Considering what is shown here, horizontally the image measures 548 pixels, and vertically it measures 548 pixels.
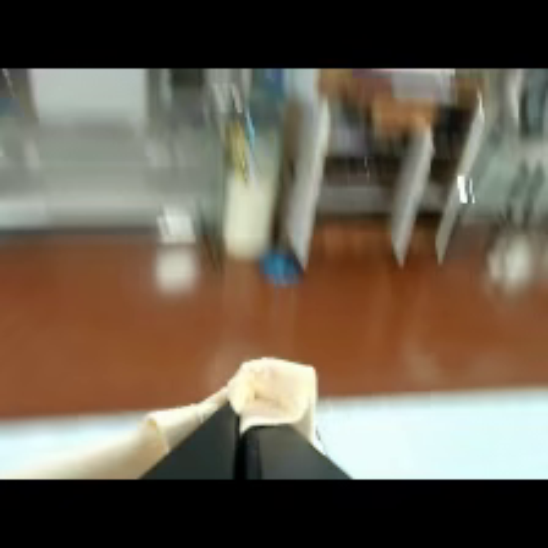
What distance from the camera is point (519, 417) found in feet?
3.382

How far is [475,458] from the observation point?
0.939 m

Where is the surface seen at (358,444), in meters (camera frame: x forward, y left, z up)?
(0.944, -0.203, -0.234)

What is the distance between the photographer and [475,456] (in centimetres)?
94.3

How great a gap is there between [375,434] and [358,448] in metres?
0.052

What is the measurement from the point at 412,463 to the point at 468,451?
0.110 metres

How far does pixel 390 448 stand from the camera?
940 millimetres

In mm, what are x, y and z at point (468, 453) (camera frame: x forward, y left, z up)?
(946, -388, -251)

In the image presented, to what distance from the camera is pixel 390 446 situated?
3.103ft

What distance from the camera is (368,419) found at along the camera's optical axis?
0.993m

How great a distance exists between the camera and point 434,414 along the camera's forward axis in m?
1.018

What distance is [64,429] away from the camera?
92.1 centimetres

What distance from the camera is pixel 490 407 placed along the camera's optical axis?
1.044 meters

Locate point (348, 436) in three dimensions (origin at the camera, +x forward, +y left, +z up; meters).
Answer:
(0.954, -0.188, -0.225)
